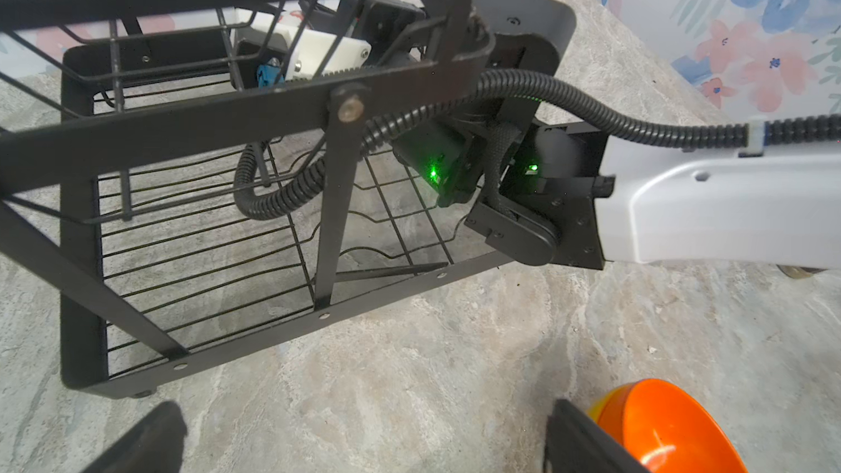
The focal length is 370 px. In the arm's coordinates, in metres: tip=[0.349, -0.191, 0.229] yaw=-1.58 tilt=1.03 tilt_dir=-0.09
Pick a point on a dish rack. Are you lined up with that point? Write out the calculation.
Dish rack: pixel (75, 161)
Going straight down, the gripper lands at: (325, 446)
Gap right in the picture ≈ -0.073 m
Gap up in the picture ≈ 0.051 m
Picture right, in the arm's axes = (cos(yaw), sin(yaw)) = (cos(-1.58), sin(-1.58)) = (-0.009, -1.000)
Picture up, in the arm's axes = (-sin(yaw), cos(yaw)) = (1.000, -0.009)
Move = gap right * picture right + gap up * picture up = -0.073 * (-0.009, -1.000) + 0.051 * (1.000, -0.009) = (0.052, 0.073) m
Goal = tip + move = (0.349, -0.191) + (0.052, 0.073) = (0.401, -0.118) m
Distance to move = sqrt(0.052^2 + 0.073^2) = 0.090 m
Lined up (within 0.02 m)? 0.090 >= 0.02, so no
